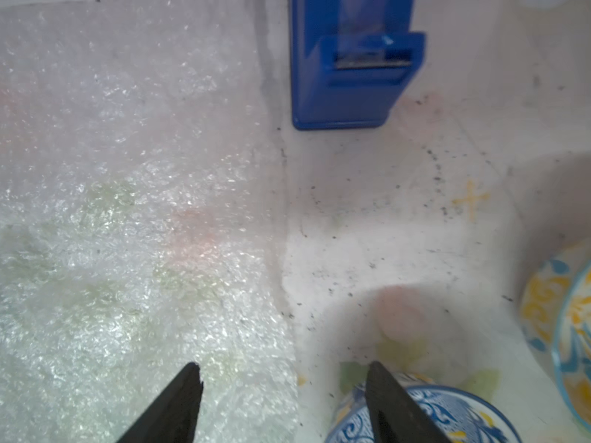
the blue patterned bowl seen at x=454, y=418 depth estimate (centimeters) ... 14
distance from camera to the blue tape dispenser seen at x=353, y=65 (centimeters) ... 10
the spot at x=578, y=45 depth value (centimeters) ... 17
